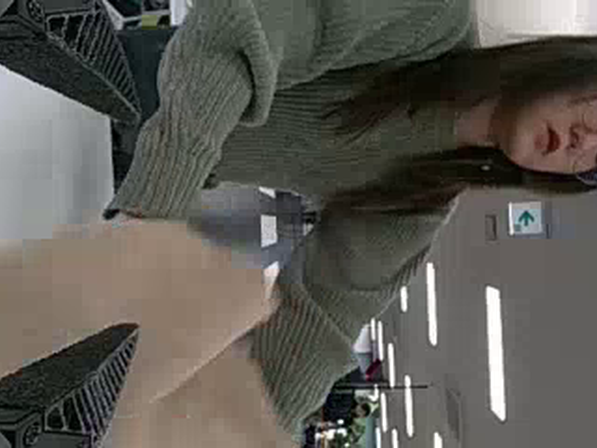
- Does pixel x=428, y=378 appear closer to the camera than pixel x=579, y=333 in this picture? Return a boolean.
- false
- How far off is pixel x=583, y=202 from whoever took this picture, in feet?
- 8.2 feet
- How far does pixel x=562, y=344 lie from the point of view of this shot, in feet?
- 9.2 feet
- Give me the range from the camera to pixel x=433, y=370. Give it in feet.
- 20.9 feet
- Need to know if pixel x=485, y=230 is further from the camera than pixel x=77, y=224. Return a boolean.
- true
- Kindly provide the distance between pixel x=579, y=333 and pixel x=433, y=370. Give it in feet.
- 13.5 feet
- Estimate how far pixel x=428, y=378 lies from pixel x=485, y=230 in the physical scene. Give it in feet.
- 12.4 feet
- How far do you reckon pixel x=583, y=202 is from pixel x=77, y=224, in feet?
- 9.4 feet
